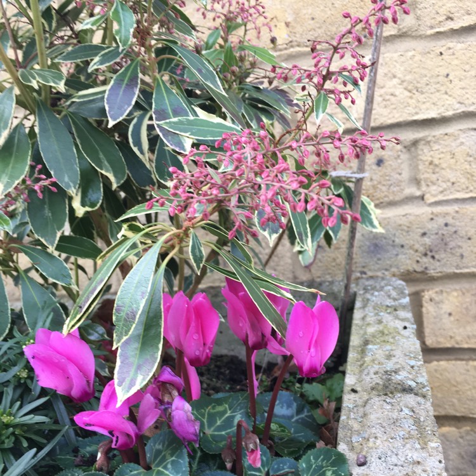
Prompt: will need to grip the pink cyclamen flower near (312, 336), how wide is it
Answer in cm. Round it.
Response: 3

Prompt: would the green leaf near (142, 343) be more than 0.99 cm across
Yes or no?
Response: Yes

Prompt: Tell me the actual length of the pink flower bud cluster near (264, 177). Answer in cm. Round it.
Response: 14

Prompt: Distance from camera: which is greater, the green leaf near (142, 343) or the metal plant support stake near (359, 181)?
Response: metal plant support stake

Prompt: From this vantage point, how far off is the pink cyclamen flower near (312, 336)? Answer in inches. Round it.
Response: 16

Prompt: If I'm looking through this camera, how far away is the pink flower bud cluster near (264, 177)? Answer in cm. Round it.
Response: 36

